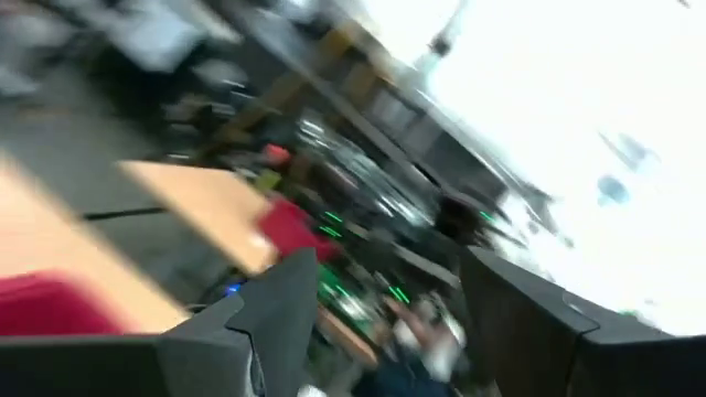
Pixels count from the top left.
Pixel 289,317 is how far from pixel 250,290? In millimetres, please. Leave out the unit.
10

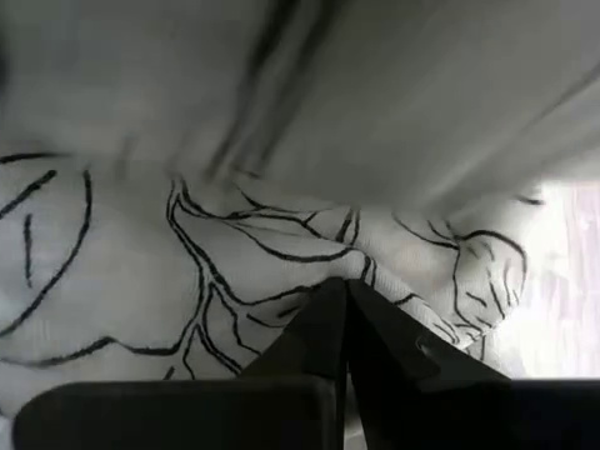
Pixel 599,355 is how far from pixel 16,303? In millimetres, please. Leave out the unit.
221

